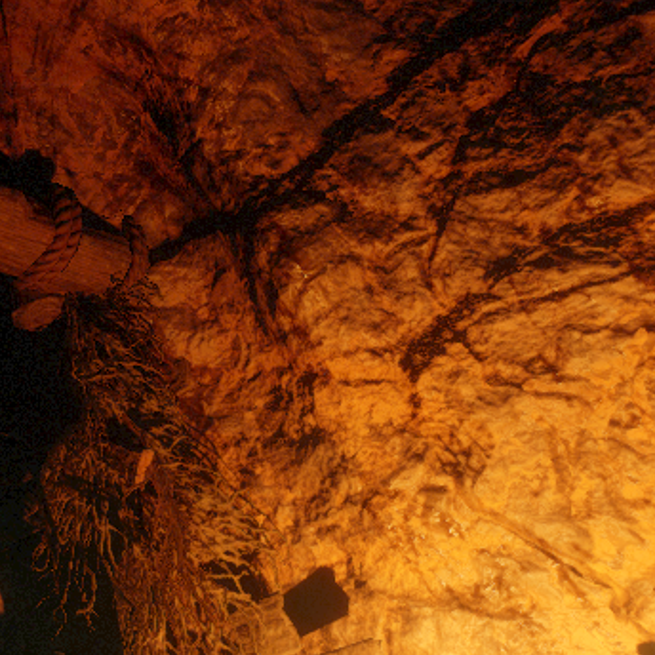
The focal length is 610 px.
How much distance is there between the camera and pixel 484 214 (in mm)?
2728

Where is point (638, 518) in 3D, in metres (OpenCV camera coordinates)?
(1.18, 0.75, 2.57)

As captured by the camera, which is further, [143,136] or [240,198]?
[143,136]

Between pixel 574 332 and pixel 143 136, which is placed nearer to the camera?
pixel 574 332

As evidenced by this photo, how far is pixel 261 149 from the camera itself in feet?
8.65

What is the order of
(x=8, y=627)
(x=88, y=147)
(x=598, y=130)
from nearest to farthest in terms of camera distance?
(x=598, y=130)
(x=88, y=147)
(x=8, y=627)

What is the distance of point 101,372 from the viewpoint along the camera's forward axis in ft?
8.77

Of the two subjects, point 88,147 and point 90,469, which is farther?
point 88,147

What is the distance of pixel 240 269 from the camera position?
2.91 metres

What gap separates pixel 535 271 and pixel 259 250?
1.14 metres

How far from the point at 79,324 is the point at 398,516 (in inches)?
66.3

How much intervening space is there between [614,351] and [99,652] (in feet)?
10.2

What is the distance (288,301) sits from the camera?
2702 mm

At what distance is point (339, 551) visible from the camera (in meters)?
2.83

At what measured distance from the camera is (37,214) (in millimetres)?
2401

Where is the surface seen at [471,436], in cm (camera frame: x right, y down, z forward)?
(59, 47, 271)

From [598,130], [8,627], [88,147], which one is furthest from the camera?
[8,627]

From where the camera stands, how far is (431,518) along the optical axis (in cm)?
264

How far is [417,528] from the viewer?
2.63 m

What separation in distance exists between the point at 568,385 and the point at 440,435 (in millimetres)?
531

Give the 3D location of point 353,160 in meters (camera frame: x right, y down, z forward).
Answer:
(0.10, -0.75, 2.83)

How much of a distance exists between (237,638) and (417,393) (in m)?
1.38

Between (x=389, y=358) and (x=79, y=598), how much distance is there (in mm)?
2370
